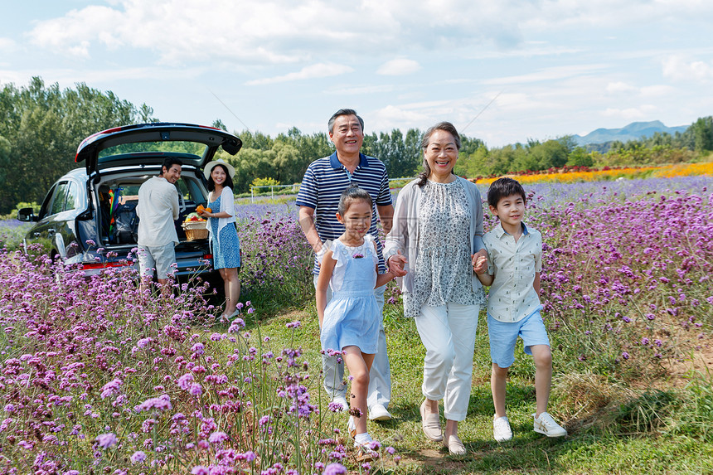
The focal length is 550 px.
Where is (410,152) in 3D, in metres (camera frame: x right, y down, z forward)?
(0.58, -0.91, 5.96)

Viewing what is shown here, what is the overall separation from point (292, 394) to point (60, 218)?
18.3 feet

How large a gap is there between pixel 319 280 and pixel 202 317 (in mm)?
3105

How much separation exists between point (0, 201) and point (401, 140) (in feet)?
154

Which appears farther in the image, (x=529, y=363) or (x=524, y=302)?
(x=529, y=363)

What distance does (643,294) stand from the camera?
4.84 m

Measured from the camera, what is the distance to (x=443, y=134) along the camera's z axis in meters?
3.38

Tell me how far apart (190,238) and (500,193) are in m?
4.43

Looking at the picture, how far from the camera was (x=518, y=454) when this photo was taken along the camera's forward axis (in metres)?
3.34

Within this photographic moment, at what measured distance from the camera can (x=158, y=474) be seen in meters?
2.43

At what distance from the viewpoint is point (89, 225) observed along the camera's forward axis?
611 centimetres

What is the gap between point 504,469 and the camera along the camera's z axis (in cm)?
320

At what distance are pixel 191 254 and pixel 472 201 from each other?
13.8ft

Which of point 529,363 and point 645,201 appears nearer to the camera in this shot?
point 529,363

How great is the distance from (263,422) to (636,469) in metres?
2.05

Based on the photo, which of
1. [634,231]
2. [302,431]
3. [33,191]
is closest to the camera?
[302,431]

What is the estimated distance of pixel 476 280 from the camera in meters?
3.50

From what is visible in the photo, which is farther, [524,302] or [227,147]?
[227,147]

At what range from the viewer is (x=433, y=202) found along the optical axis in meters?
3.49

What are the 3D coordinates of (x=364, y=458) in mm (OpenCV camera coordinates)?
(36, 1012, 2531)

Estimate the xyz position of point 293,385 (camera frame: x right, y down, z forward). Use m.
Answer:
(-0.25, 0.58, 2.18)

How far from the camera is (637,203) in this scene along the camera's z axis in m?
6.91

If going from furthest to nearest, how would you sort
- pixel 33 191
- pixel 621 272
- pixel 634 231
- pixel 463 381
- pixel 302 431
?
pixel 33 191 > pixel 634 231 > pixel 621 272 > pixel 463 381 > pixel 302 431
